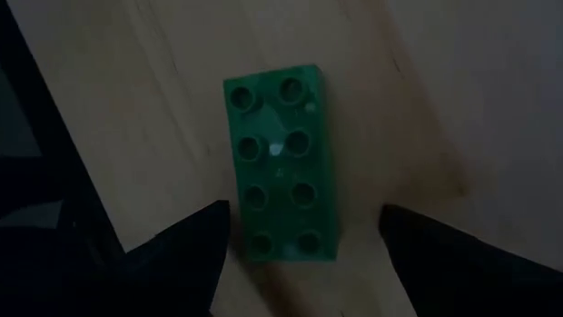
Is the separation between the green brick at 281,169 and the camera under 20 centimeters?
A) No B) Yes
B
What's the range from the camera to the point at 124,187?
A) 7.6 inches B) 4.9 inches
B
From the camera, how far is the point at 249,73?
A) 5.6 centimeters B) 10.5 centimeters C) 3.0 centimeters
B
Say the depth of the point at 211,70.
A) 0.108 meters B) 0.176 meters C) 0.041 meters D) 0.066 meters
A
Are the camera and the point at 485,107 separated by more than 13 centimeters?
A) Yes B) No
B
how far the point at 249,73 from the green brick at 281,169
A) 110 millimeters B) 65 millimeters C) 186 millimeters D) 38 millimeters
D
